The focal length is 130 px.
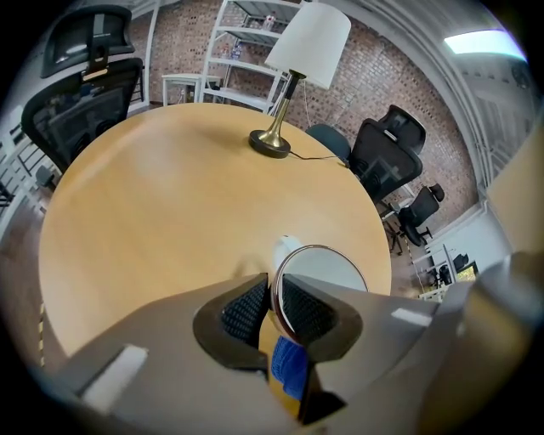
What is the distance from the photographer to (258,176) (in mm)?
276

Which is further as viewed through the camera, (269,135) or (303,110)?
(303,110)

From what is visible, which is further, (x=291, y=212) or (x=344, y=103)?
(x=344, y=103)

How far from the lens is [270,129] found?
12.75 inches

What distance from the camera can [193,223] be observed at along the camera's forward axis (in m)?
0.17

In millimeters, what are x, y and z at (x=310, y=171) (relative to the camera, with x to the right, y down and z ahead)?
(113, -132, 377)

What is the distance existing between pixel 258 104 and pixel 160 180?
5.534 ft

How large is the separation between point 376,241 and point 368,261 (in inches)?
3.91

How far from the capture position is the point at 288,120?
1.81 metres

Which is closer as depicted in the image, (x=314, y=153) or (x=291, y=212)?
(x=291, y=212)

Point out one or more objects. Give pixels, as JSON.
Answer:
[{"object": "mug", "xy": [327, 267]}]

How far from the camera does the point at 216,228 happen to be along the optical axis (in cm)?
17.8

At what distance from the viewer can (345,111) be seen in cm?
147.1

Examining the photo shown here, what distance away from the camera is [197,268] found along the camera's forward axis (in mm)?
139

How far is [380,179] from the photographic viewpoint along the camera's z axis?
27.18 inches

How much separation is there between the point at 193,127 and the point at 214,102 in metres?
2.28

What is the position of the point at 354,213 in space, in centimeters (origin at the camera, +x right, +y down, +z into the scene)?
(23.0, 0.0, 33.5)

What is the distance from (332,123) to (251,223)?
7.389 ft
